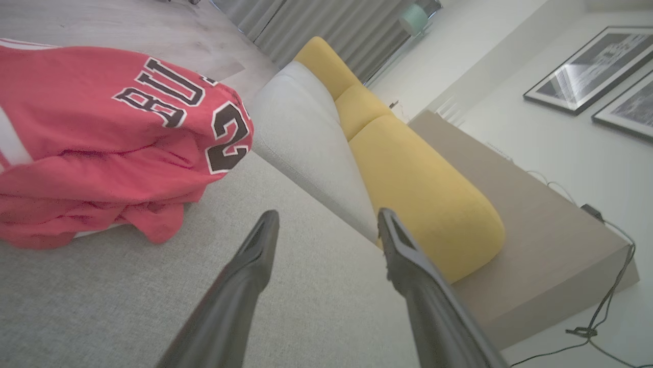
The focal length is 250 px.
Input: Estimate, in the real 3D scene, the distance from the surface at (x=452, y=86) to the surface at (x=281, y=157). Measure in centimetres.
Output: 176.6 cm
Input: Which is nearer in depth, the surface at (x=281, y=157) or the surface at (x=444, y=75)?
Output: the surface at (x=281, y=157)
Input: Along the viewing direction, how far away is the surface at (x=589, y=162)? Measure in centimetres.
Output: 110.0 cm
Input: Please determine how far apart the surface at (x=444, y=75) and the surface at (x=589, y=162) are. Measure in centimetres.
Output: 126.8 cm
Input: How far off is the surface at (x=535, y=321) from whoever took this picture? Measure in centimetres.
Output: 83.3 cm
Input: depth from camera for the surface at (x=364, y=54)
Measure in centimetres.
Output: 346.6 cm
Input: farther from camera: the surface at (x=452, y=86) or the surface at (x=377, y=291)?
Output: the surface at (x=452, y=86)
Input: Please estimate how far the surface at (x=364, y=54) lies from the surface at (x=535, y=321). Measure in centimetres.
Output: 357.9 cm
